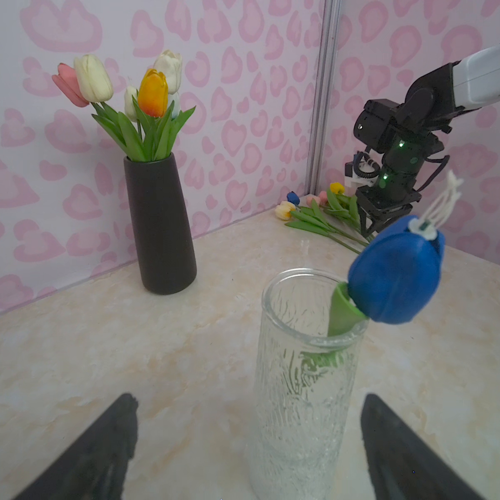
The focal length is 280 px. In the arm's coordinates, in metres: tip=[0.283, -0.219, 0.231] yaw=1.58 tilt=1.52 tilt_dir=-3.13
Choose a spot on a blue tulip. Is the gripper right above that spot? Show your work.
Blue tulip: pixel (393, 275)
Going straight down, the gripper lands: below the picture
Error right in the picture ≈ 0.057 m
Error up in the picture ≈ 0.031 m
Picture right, in the arm's axes = (cos(yaw), sin(yaw)) = (cos(1.58), sin(1.58)) = (-0.009, 1.000)
Picture up, in the arm's axes = (-sin(yaw), cos(yaw)) = (-1.000, -0.009)
Move = error right × picture right + error up × picture up = 0.057 × (-0.009, 1.000) + 0.031 × (-1.000, -0.009) = (-0.032, 0.057) m
New position = tip + move = (0.283, -0.219) + (-0.032, 0.057) = (0.251, -0.162) m
Length of the move = √((-0.032)² + 0.057²) = 0.065 m
Lined up (within 0.02 m)? 0.065 ≥ 0.02, so no
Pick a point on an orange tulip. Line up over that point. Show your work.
Orange tulip: pixel (152, 99)
Going straight down, the gripper lands: below the picture
Error right in the picture ≈ -0.098 m
Error up in the picture ≈ 0.286 m
Picture right, in the arm's axes = (cos(yaw), sin(yaw)) = (cos(1.58), sin(1.58)) = (-0.009, 1.000)
Picture up, in the arm's axes = (-sin(yaw), cos(yaw)) = (-1.000, -0.009)
Move = error right × picture right + error up × picture up = -0.098 × (-0.009, 1.000) + 0.286 × (-1.000, -0.009) = (-0.285, -0.101) m
New position = tip + move = (0.283, -0.219) + (-0.285, -0.101) = (-0.002, -0.320) m
Length of the move = √((-0.285)² + (-0.101)²) = 0.302 m
Already lined up (within 0.02 m)? 0.302 ≥ 0.02, so no
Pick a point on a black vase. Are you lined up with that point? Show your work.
Black vase: pixel (160, 223)
Going straight down, the gripper lands: below the picture
Error right in the picture ≈ -0.124 m
Error up in the picture ≈ 0.330 m
Picture right, in the arm's axes = (cos(yaw), sin(yaw)) = (cos(1.58), sin(1.58)) = (-0.009, 1.000)
Picture up, in the arm's axes = (-sin(yaw), cos(yaw)) = (-1.000, -0.009)
Move = error right × picture right + error up × picture up = -0.124 × (-0.009, 1.000) + 0.330 × (-1.000, -0.009) = (-0.329, -0.127) m
New position = tip + move = (0.283, -0.219) + (-0.329, -0.127) = (-0.046, -0.346) m
Length of the move = √((-0.329)² + (-0.127)²) = 0.353 m
Lined up (within 0.02 m)? 0.353 ≥ 0.02, so no
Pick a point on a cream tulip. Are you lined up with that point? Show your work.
Cream tulip: pixel (96, 87)
Going straight down, the gripper lands: below the picture
Error right in the picture ≈ -0.163 m
Error up in the picture ≈ 0.302 m
Picture right, in the arm's axes = (cos(yaw), sin(yaw)) = (cos(1.58), sin(1.58)) = (-0.009, 1.000)
Picture up, in the arm's axes = (-sin(yaw), cos(yaw)) = (-1.000, -0.009)
Move = error right × picture right + error up × picture up = -0.163 × (-0.009, 1.000) + 0.302 × (-1.000, -0.009) = (-0.301, -0.166) m
New position = tip + move = (0.283, -0.219) + (-0.301, -0.166) = (-0.018, -0.385) m
Length of the move = √((-0.301)² + (-0.166)²) = 0.344 m
Lined up (within 0.02 m)? 0.344 ≥ 0.02, so no
